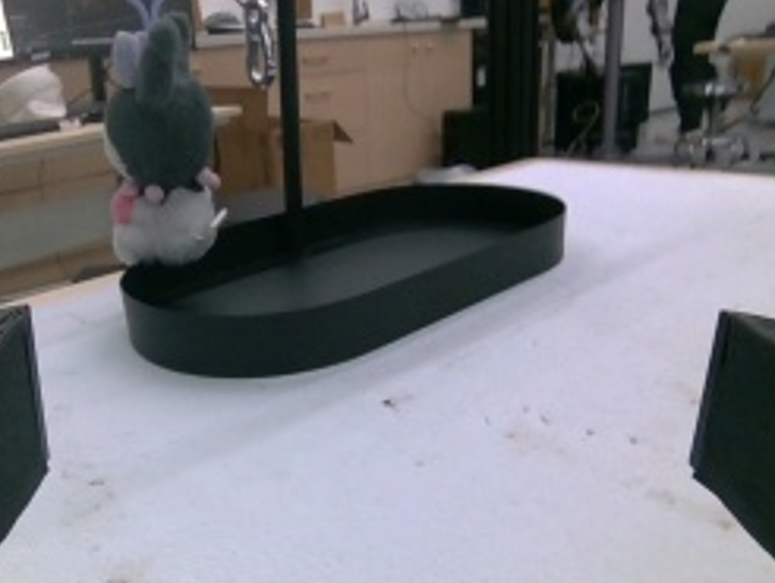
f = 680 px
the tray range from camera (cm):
42
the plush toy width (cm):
5
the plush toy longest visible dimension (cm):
12
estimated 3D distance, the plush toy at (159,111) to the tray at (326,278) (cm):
14
